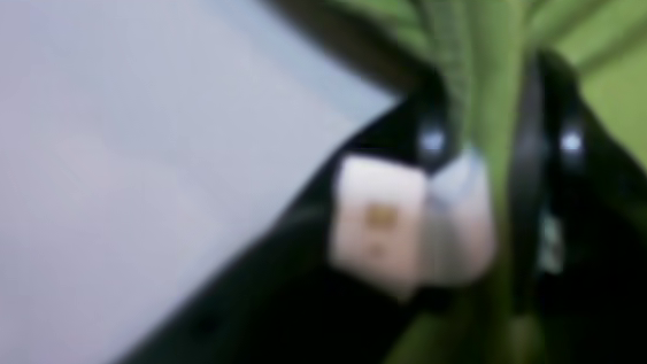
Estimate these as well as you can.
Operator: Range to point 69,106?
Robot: 9.3 cm
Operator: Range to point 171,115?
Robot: 9.7 cm
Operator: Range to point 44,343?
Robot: 10.1 cm
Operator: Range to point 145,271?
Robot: 10.2 cm
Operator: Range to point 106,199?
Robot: 9.8 cm
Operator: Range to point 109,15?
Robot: 9.2 cm
